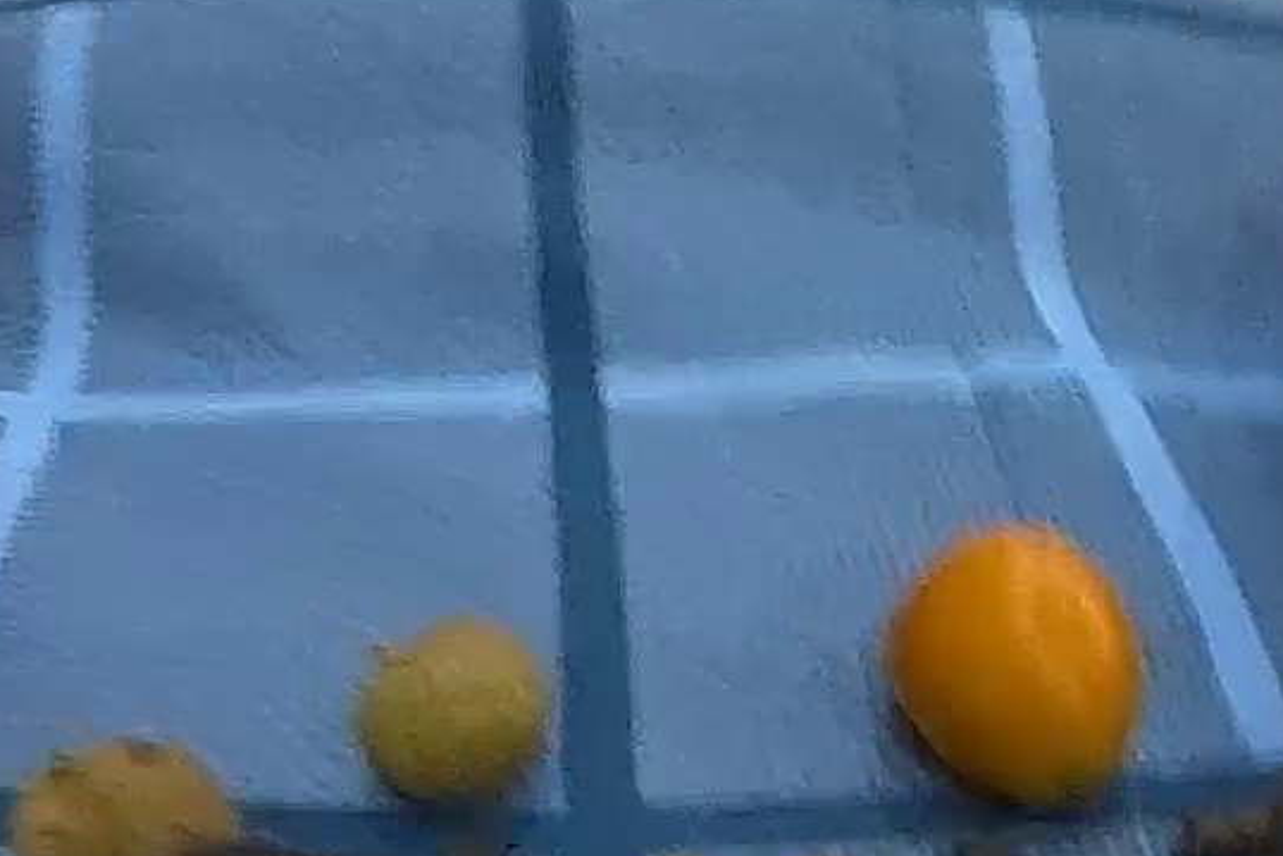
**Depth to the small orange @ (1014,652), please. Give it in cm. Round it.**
20 centimeters

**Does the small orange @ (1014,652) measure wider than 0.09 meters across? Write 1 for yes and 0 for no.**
0

